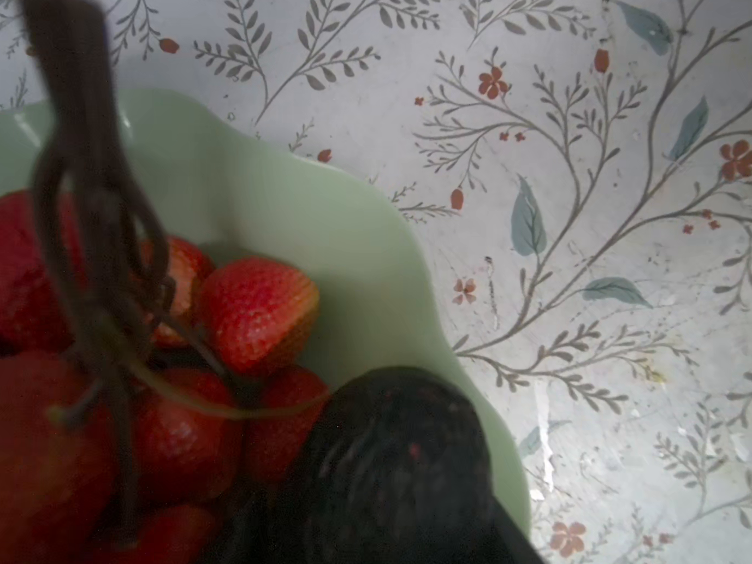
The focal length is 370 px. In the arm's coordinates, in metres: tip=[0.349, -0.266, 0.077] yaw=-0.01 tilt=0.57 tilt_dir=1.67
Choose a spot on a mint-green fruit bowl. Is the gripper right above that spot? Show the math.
Mint-green fruit bowl: pixel (241, 197)
Going straight down, the gripper lands at: (370, 438)
Offset right in the picture ≈ -0.037 m
Offset up in the picture ≈ 0.080 m
Picture right, in the arm's axes = (cos(yaw), sin(yaw)) = (cos(-0.01), sin(-0.01)) = (1.000, -0.010)
Picture up, in the arm's axes = (-sin(yaw), cos(yaw)) = (0.010, 1.000)
Move = offset right * picture right + offset up * picture up = -0.037 * (1.000, -0.010) + 0.080 * (0.010, 1.000) = (-0.036, 0.080) m
Target = tip + move = (0.349, -0.266) + (-0.036, 0.080) = (0.313, -0.186) m
Distance to move = sqrt((-0.036)^2 + 0.080^2) = 0.088 m
Lined up (within 0.02 m)? 0.088 >= 0.02, so no
